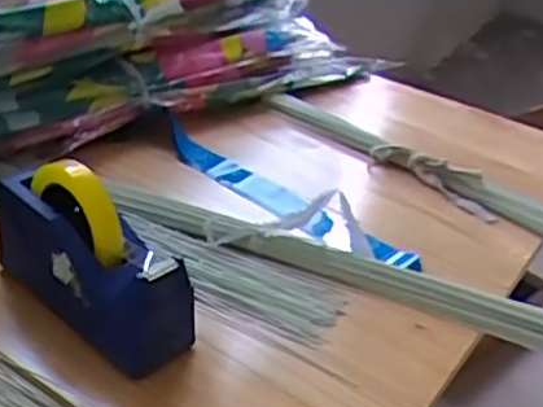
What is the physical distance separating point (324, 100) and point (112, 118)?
350 mm

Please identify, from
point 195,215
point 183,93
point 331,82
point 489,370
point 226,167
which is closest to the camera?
point 195,215

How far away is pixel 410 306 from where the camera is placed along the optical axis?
0.712 metres

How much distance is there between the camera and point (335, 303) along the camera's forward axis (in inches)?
27.60

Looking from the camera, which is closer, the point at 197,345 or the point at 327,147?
the point at 197,345

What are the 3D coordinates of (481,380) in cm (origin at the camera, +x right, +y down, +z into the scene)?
(35.0, 29.5, 124.2)

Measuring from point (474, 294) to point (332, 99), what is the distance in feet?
1.587

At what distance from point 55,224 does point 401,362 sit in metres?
0.321

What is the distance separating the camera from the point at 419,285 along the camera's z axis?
0.720m

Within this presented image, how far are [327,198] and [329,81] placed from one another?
33.5cm

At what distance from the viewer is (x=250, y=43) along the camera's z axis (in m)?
1.063

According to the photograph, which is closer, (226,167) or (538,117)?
(226,167)

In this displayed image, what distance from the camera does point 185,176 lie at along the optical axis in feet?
2.858

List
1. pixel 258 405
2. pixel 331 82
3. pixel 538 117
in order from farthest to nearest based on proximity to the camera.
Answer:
pixel 538 117 > pixel 331 82 > pixel 258 405

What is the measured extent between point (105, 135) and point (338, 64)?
1.288 feet

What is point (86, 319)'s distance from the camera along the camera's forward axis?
2.028 ft

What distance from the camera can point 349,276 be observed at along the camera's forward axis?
0.727 m

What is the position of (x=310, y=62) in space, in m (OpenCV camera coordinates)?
(0.058, -0.211, 1.108)

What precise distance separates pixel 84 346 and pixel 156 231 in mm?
171

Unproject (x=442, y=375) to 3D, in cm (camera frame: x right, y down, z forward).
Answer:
(14.8, 14.9, 64.5)

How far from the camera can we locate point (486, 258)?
79.7cm

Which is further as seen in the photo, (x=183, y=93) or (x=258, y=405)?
(x=183, y=93)

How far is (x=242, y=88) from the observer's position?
1043 millimetres
